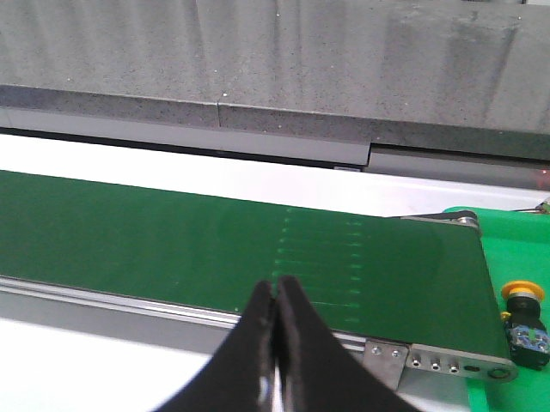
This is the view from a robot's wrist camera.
Give the pixel coordinates of a button. If something is missing from the image, reply "null".

<524, 316>

I'd like the distance from the camera to the green belt at <216, 248>. Use a full sentence. If something is missing from the image, reply "null".

The estimated depth of the green belt at <216, 248> from the camera is 41.9 cm.

